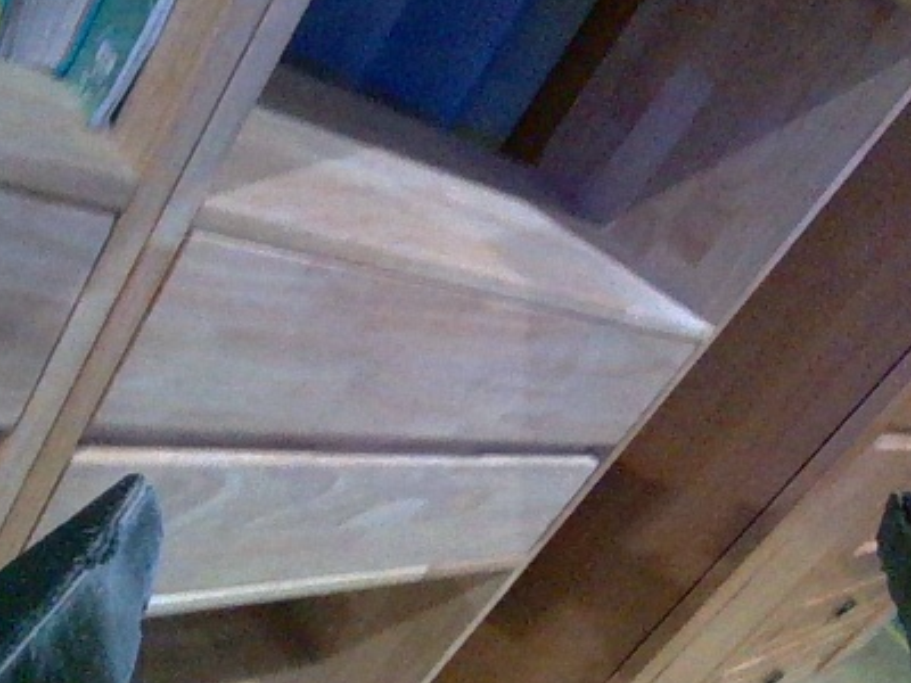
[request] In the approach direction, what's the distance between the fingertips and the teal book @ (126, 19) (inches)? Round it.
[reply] Something like 14 in.
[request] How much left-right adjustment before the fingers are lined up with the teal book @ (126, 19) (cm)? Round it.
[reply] Looks like 15 cm to the left.
